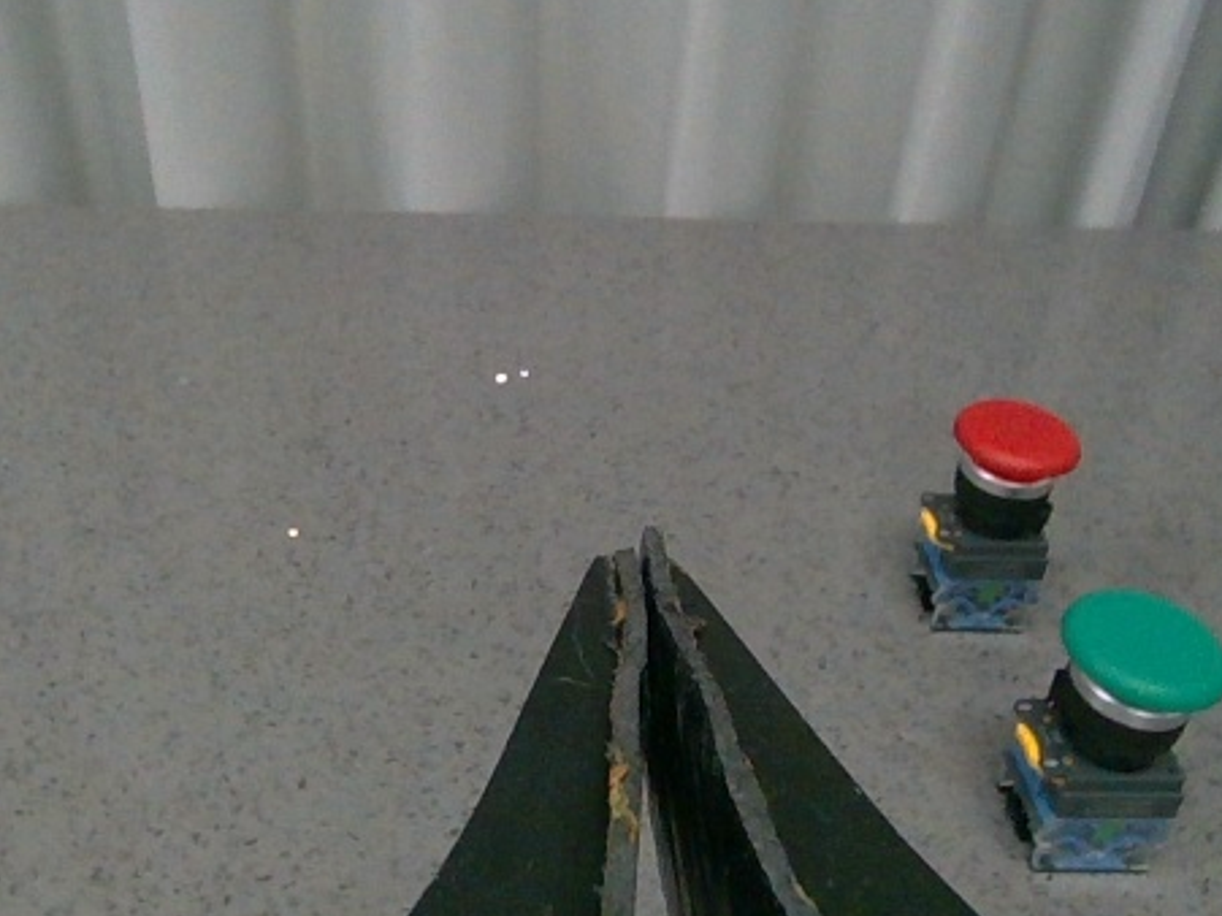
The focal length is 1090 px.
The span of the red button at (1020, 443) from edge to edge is 3.7 cm.
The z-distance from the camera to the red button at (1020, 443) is 33.7 cm.
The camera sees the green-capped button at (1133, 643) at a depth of 26.6 cm.
